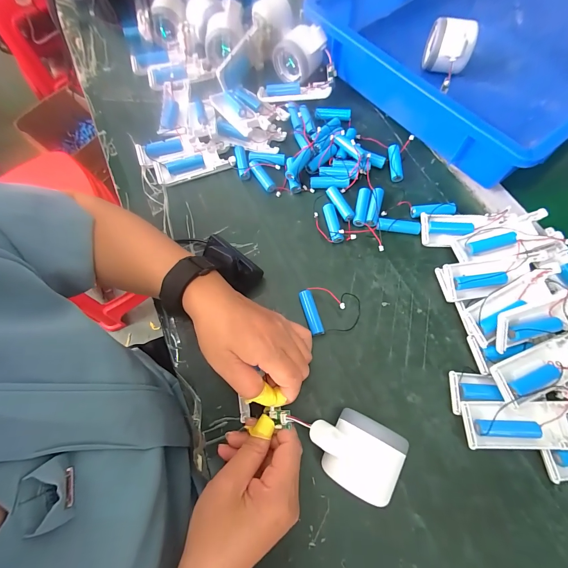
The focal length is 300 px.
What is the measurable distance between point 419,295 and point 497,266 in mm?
81

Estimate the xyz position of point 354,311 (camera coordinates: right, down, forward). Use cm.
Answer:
(7.7, 3.1, 32.9)

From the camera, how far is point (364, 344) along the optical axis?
1.047 ft

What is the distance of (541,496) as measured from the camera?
0.266m

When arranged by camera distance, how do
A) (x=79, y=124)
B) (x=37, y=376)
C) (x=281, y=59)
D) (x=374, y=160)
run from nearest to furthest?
(x=37, y=376) → (x=374, y=160) → (x=281, y=59) → (x=79, y=124)

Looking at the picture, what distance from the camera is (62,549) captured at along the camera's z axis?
19.5 centimetres

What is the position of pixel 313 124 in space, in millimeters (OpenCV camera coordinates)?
(40, -218, 410)

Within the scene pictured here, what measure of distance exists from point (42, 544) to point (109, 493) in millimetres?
45

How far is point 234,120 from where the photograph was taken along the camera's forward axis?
0.421 meters

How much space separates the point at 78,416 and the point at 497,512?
1.176 feet

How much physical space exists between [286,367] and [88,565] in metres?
0.185

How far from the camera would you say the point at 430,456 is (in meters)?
0.280

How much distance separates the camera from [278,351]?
0.252m

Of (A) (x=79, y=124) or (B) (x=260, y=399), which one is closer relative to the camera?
(B) (x=260, y=399)

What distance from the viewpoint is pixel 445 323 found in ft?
1.058

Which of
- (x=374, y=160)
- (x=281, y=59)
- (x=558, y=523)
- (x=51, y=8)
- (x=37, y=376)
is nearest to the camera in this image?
(x=37, y=376)

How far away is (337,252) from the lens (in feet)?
1.171

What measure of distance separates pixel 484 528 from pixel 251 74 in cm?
63.0

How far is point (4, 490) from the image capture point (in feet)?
0.600

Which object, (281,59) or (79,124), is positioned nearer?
(281,59)

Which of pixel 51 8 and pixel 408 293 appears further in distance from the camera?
pixel 51 8

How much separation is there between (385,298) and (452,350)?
0.084 metres

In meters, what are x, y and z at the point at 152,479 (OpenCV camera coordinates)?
(-0.114, 0.170, 0.260)
